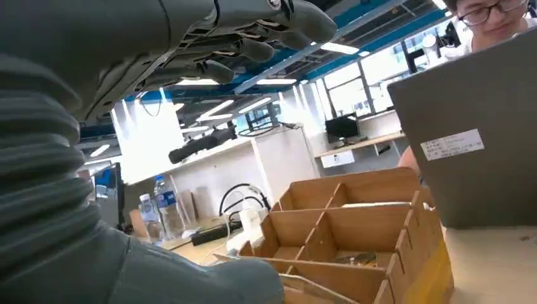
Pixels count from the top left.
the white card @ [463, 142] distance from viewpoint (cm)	35.2
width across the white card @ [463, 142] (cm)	2.9
